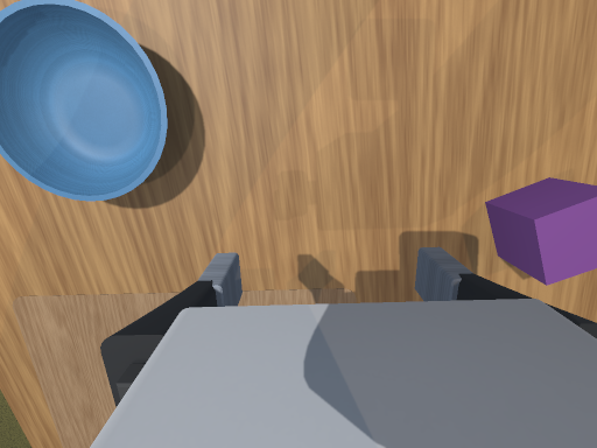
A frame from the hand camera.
Q: the camera and the bowl at (77,100) less than 8 cm apart? True or false?
A: False
Q: Estimate depth: point (331,222). (in cm) Round it. Leave out the unit.
A: 19
Q: Find out if point (330,235) is farther than 50 cm from the camera
True or false?
A: False
Q: how far between the bowl at (77,100) and the cube at (547,229)
(in cm) Round it. Leave out the unit.
A: 26
Q: How far is point (133,250) located from point (83,263)? (in cm) Round it. Leave out the unit.
A: 4
Q: What's the distance between point (344,128) and point (330,235)? (in cm) Round it. Leave out the unit.
A: 7
Q: quick check: point (348,84) or point (83,263) closer to cam?
A: point (348,84)
